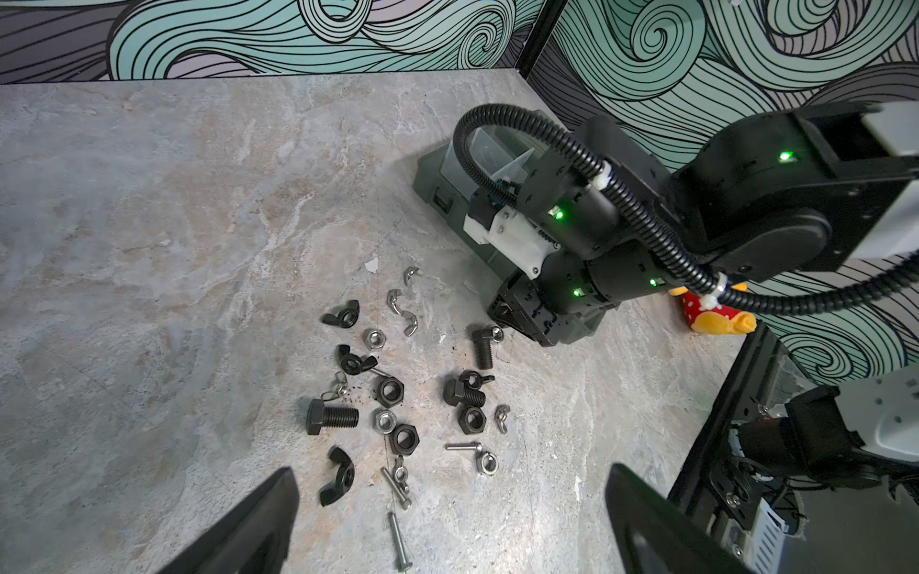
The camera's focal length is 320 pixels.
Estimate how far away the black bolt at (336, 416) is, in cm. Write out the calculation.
Physical size ≈ 4.2 cm
Edge pixels: (307, 416), (358, 416)
Size in the image = 358 - 307 = 51 px
Depth = focal length * physical size / size in the image = 320 * 4.2 / 51 = 26.4 cm
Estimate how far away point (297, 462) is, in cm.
26.2
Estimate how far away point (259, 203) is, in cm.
35.5
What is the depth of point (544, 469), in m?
0.335
